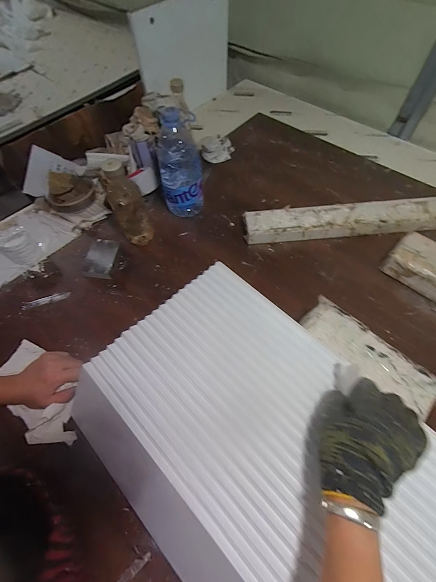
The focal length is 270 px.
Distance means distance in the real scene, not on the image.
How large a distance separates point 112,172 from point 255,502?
0.629m

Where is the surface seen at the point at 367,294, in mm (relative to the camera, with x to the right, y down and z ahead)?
(348, 8, 618)

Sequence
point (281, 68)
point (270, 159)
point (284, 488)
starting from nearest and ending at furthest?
point (284, 488) < point (270, 159) < point (281, 68)

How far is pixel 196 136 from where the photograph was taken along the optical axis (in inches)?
43.07

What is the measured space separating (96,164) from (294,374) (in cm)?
90.0

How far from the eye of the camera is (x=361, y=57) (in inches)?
46.05

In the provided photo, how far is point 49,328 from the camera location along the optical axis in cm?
62.9

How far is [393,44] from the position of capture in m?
1.121

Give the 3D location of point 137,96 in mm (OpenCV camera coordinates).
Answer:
(-336, -811, 1113)

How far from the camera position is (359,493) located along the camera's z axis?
265 mm

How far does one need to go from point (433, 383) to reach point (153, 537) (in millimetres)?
497

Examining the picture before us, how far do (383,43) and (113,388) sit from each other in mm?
1638

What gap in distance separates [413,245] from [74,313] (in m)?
0.812

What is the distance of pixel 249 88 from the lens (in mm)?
1232

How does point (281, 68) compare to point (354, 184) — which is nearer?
point (354, 184)

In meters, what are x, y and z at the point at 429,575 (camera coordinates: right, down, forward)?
(0.234, 0.315, 0.295)

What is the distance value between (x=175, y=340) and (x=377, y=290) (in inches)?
18.98

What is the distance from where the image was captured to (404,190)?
31.55 inches

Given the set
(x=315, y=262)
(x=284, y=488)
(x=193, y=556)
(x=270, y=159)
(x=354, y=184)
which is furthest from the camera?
(x=270, y=159)

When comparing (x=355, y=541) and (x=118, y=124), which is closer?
(x=355, y=541)

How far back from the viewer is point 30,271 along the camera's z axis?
717 millimetres

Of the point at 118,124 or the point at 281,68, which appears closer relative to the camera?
the point at 118,124

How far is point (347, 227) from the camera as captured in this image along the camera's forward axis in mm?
679
